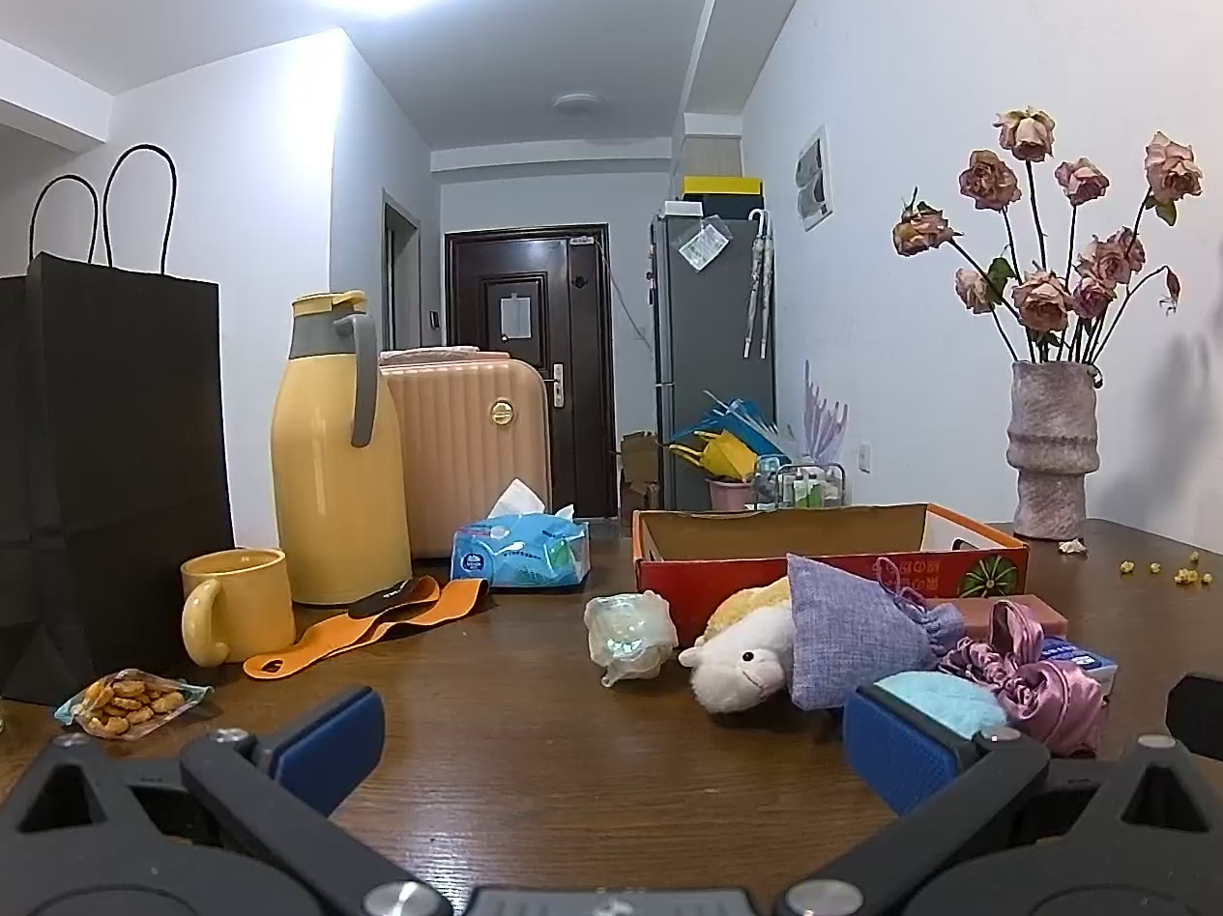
If you faced the camera, which of your ears, left or right, would be nearer to the yellow jug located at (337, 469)?
(a) left
(b) right
-> b
Between the claim that the light blue soft plush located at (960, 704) is further left than the yellow jug and the claim that the yellow jug is further left than the light blue soft plush, which is mistaken, the second claim or the first claim?
(a) the first claim
(b) the second claim
-> a
Which of the light blue soft plush or the yellow jug could the wrist camera touch with a shorter straight move?
(a) the light blue soft plush
(b) the yellow jug
-> a
If the camera may only move in a straight line, which of the yellow jug or the light blue soft plush is the longer trip to bump?
(a) the yellow jug
(b) the light blue soft plush
-> a
Viewed upside down, would the blue tissue pack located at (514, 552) look higher in the photo than the light blue soft plush?
(a) yes
(b) no
-> b
If the items were listed from top to bottom as they appear in the image, would the light blue soft plush come after the blue tissue pack?
(a) yes
(b) no
-> a
